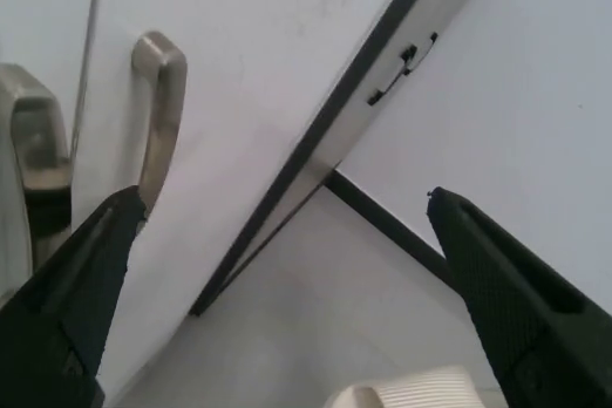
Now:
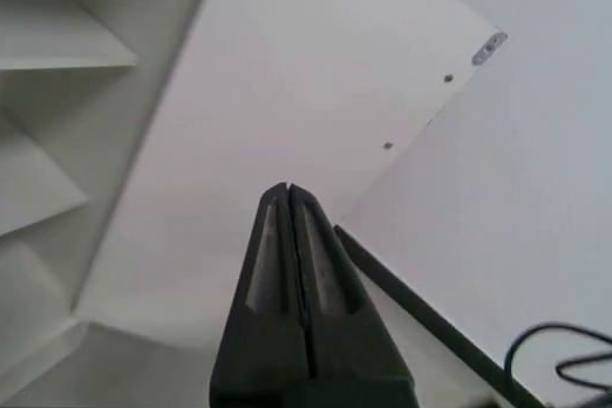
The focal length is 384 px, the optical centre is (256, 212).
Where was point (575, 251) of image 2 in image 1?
out of view
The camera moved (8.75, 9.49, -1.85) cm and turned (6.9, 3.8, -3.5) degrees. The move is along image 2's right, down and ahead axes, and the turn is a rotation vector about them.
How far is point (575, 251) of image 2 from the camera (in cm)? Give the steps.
Same point in image 1: out of view, so can't triangulate
Depth by eye ≈ 61.5 cm
